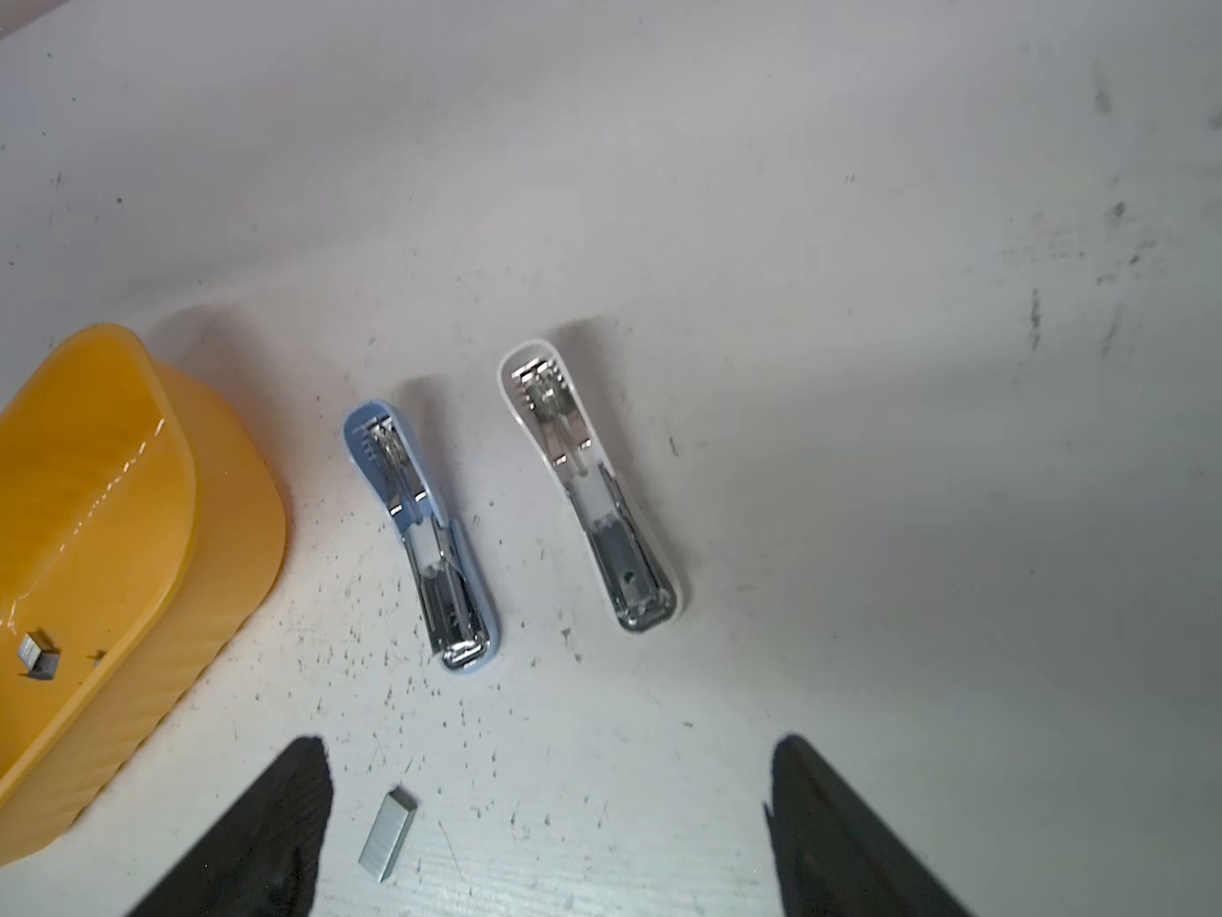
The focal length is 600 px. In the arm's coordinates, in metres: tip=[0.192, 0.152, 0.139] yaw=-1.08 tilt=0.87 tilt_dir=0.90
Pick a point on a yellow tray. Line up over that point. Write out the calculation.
Yellow tray: pixel (101, 531)
Going straight down, the gripper lands at: (700, 689)
Gap right in the image ~ -0.332 m
Gap up in the image ~ 0.070 m
Image right, in the arm's axes = (cos(yaw), sin(yaw)) = (cos(-1.08), sin(-1.08)) = (0.471, -0.882)
Image up, in the arm's axes = (-sin(yaw), cos(yaw)) = (0.882, 0.471)
Move = gap right * image right + gap up * image up = -0.332 * (0.471, -0.882) + 0.070 * (0.882, 0.471) = (-0.095, 0.326) m
Target = tip + move = (0.192, 0.152) + (-0.095, 0.326) = (0.097, 0.478) m
Length of the move = sqrt((-0.095)**2 + 0.326**2) = 0.340 m
Already lined up (within 0.02 m)? 0.340 >= 0.02, so no
